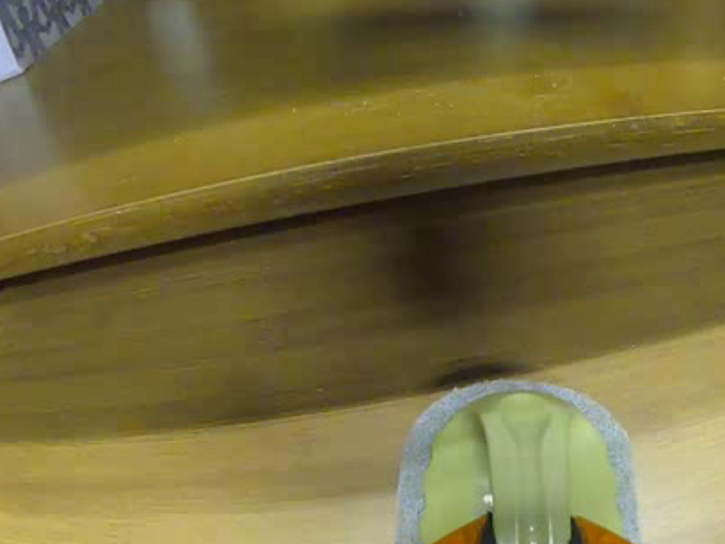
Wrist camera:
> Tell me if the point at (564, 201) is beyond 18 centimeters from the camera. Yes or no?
yes
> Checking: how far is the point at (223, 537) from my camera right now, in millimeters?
185 millimeters
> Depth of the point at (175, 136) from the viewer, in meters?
0.152 meters
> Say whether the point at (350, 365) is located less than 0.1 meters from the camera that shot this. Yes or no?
no
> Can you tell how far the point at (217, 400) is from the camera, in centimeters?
22.5 centimeters
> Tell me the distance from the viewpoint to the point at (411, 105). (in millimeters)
138 millimeters
